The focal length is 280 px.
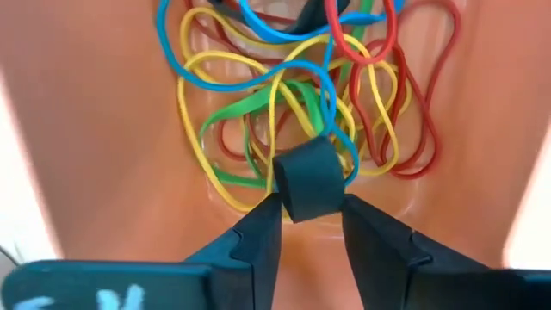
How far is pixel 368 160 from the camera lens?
13.4 centimetres

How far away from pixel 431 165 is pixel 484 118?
0.031m

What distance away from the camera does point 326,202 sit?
98 millimetres

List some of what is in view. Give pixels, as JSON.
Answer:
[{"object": "wide black band", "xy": [307, 176]}]

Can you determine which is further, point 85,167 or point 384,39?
point 384,39

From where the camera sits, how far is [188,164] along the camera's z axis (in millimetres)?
137

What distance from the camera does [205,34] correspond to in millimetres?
124

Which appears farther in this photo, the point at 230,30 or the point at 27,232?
the point at 27,232

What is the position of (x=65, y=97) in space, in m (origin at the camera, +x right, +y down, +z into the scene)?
(-0.057, -0.016, 0.074)

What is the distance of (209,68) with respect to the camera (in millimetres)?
130

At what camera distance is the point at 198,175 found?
0.145 m

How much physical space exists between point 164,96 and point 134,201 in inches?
1.74

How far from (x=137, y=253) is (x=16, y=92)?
0.066 meters

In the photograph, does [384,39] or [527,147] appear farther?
[384,39]

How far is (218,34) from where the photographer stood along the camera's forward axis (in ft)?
0.405

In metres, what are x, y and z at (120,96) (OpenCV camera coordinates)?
(-0.052, -0.021, 0.092)

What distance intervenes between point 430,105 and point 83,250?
14.2 cm

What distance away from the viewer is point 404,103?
0.409 ft
